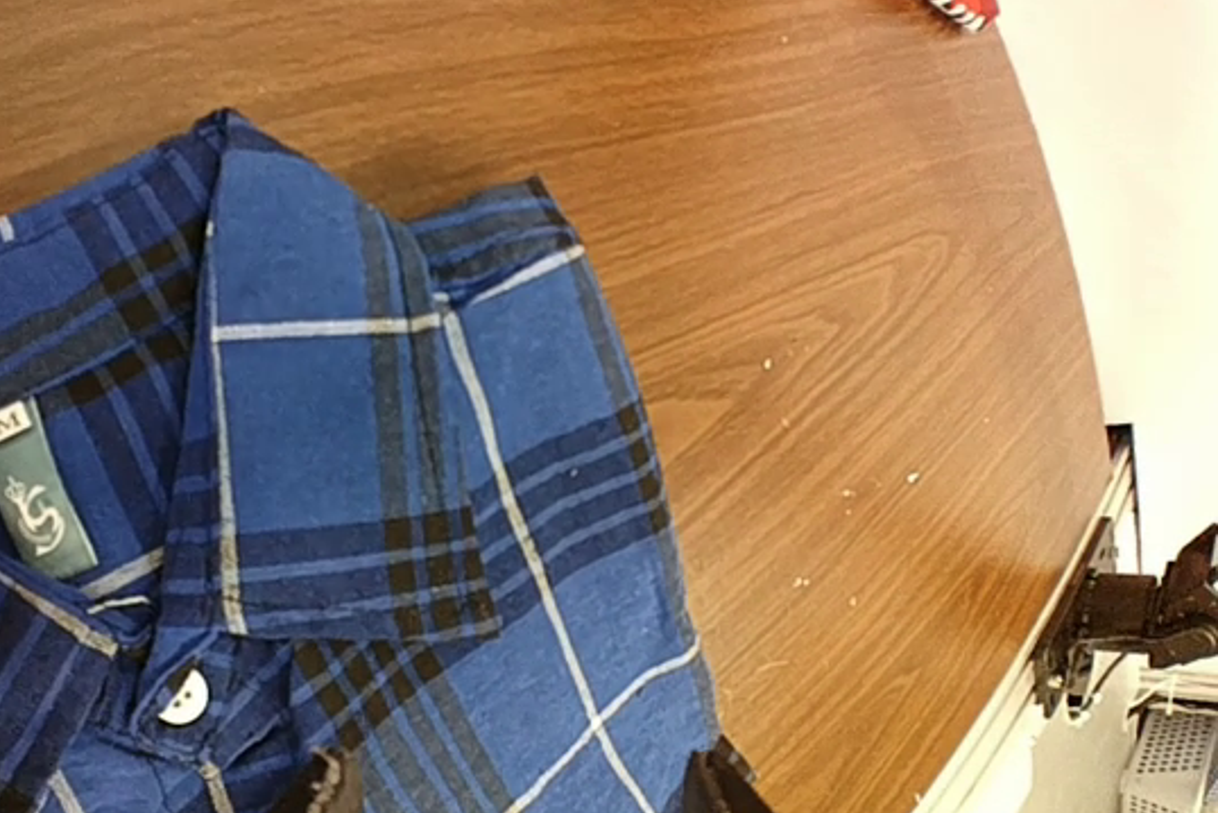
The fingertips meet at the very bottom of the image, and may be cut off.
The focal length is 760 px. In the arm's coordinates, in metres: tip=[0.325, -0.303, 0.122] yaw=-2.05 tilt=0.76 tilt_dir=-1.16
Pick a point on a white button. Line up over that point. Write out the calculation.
White button: at (182, 696)
Spot straight below the gripper: (350, 680)
Gap right in the picture ≈ -0.036 m
Gap up in the picture ≈ -0.002 m
Picture right, in the arm's axes = (cos(yaw), sin(yaw)) = (cos(-2.05), sin(-2.05)) = (-0.461, -0.887)
Picture up, in the arm's axes = (-sin(yaw), cos(yaw)) = (0.887, -0.461)
Move = gap right * picture right + gap up * picture up = -0.036 * (-0.461, -0.887) + (-0.002) * (0.887, -0.461) = (0.015, 0.033) m
Goal = tip + move = (0.325, -0.303) + (0.015, 0.033) = (0.340, -0.270) m
Distance to move = sqrt(0.015^2 + 0.033^2) = 0.036 m
Already lined up (within 0.02 m)? 0.036 >= 0.02, so no
